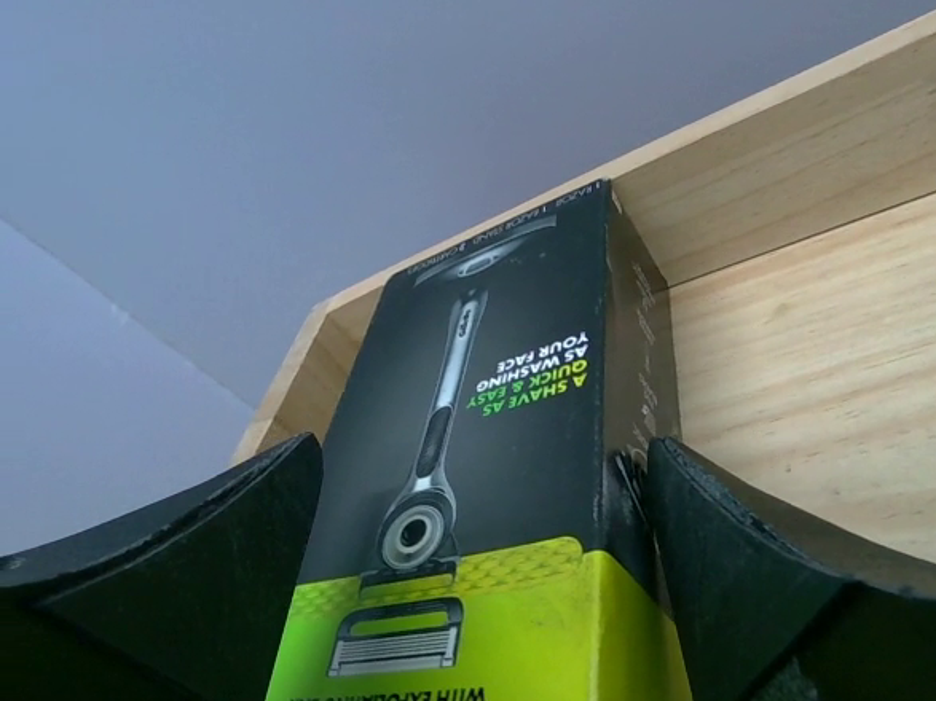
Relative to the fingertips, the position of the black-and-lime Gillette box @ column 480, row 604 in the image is lower.
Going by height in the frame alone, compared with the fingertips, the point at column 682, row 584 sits lower.
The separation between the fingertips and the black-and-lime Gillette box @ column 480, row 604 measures 1.5 in.
